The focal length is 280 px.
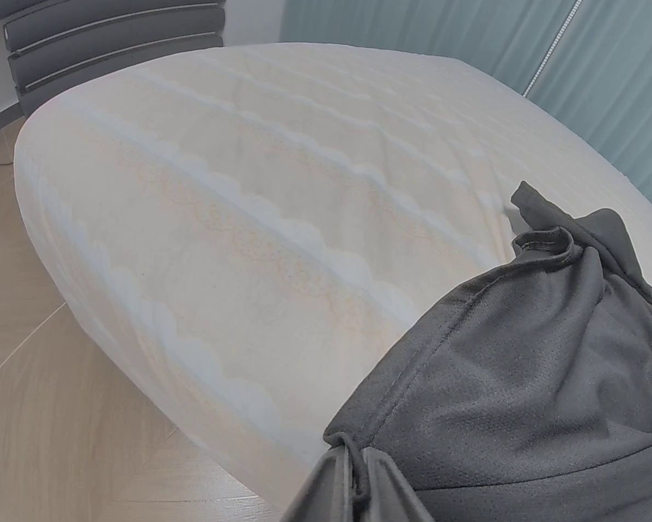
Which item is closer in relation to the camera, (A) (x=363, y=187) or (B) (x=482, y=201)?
(A) (x=363, y=187)

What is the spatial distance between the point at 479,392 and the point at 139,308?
0.512 ft

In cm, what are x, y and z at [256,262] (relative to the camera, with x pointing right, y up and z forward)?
(-3.2, 0.0, 13.0)

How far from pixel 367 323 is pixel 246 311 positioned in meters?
0.05

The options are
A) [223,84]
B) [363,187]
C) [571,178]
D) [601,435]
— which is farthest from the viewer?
[571,178]

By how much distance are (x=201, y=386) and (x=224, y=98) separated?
0.24m

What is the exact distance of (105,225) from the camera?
137mm

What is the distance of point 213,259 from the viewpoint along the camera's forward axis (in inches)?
5.07

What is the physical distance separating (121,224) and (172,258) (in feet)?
0.14

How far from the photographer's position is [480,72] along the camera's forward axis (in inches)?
38.98

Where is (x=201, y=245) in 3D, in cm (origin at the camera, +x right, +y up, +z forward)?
(-6.0, 0.9, 13.3)

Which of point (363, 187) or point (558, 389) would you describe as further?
point (363, 187)

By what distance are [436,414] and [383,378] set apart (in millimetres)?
26

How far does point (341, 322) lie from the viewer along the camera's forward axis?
4.65 inches

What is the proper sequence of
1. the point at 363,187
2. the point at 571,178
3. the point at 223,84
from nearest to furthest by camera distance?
the point at 363,187
the point at 223,84
the point at 571,178

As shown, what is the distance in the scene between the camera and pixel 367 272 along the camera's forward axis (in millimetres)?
136

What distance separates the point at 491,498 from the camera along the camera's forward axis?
0.249ft

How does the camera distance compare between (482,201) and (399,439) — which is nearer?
(399,439)

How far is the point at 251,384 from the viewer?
4.03 inches

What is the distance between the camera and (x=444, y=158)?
24.0 centimetres

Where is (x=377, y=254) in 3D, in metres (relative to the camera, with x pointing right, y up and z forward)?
(0.026, 0.004, 0.145)

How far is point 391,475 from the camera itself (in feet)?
0.20

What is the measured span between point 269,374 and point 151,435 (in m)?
0.47
